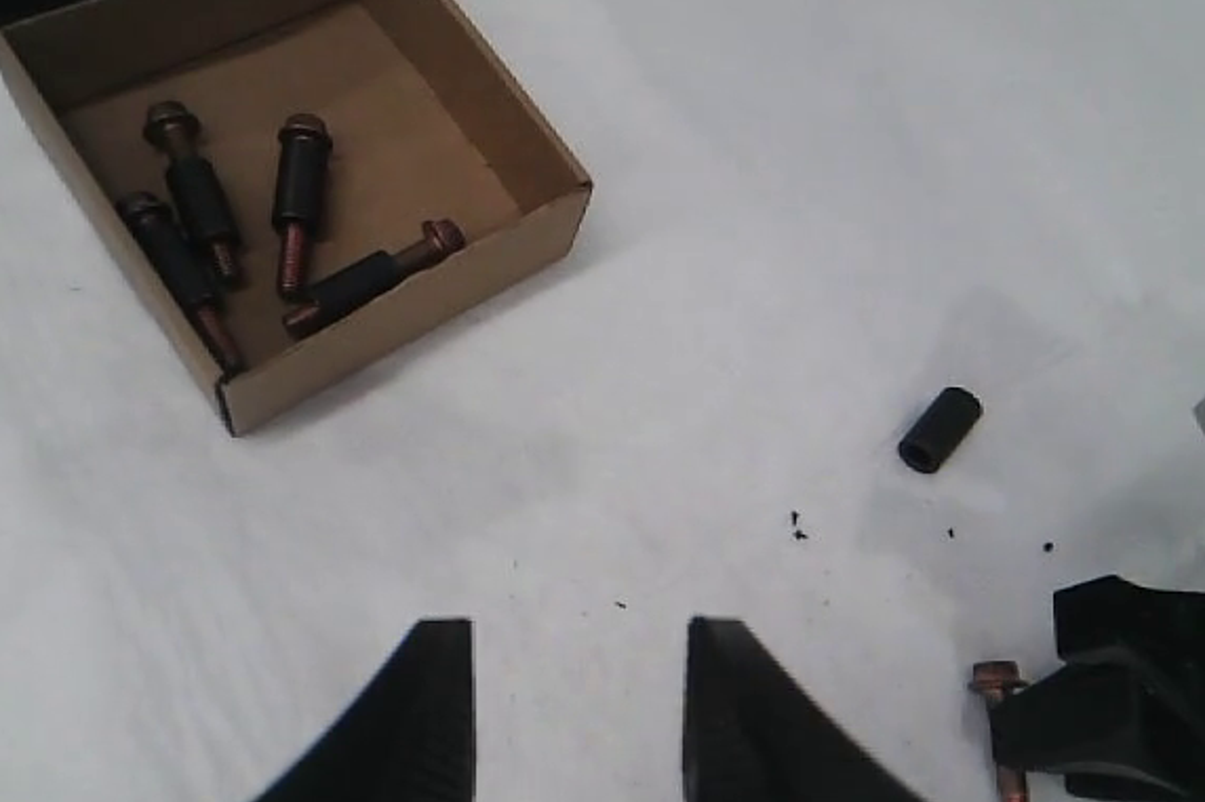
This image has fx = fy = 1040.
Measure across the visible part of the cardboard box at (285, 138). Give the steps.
Physical span: about 14.9 cm
Endpoints: (109, 249), (470, 23)
Span in the image = sqrt((470 - 109)^2 + (249 - 23)^2) = 426 px
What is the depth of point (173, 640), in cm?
33.2
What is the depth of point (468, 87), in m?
0.40
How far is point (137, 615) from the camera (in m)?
0.33
